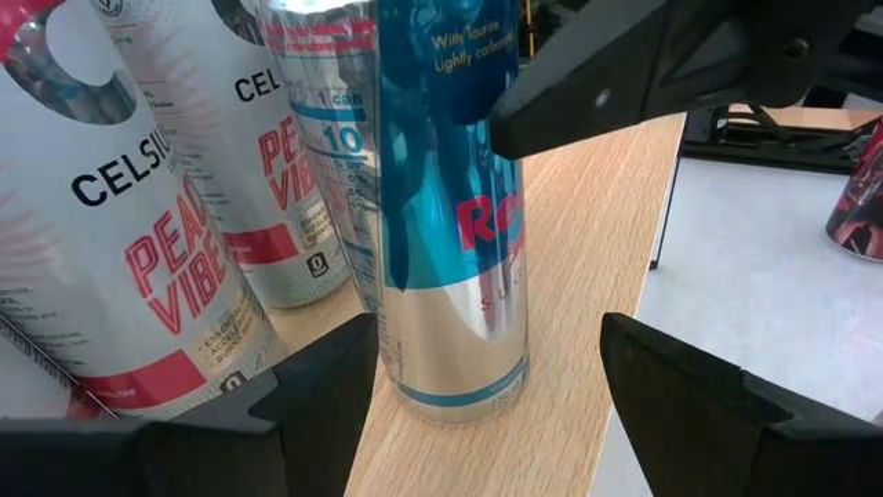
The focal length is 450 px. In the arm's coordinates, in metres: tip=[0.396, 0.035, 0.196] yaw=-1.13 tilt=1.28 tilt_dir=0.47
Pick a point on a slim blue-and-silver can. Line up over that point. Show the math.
Slim blue-and-silver can: at (449, 207)
Spot straight below the gripper: (496, 447)
Error right in the picture ≈ -0.006 m
Error up in the picture ≈ 0.008 m
Picture right, in the arm's axes = (cos(yaw), sin(yaw)) = (cos(-1.13), sin(-1.13)) = (0.427, -0.904)
Picture up, in the arm's axes = (-sin(yaw), cos(yaw)) = (0.904, 0.427)
Move = error right × picture right + error up × picture up = -0.006 × (0.427, -0.904) + 0.008 × (0.904, 0.427) = (0.005, 0.009) m
Goal = tip + move = (0.396, 0.035) + (0.005, 0.009) = (0.401, 0.044) m
Length of the move = √(0.005² + 0.009²) = 0.010 m
Lined up before moving (within 0.02 m)? 0.010 < 0.02, so yes
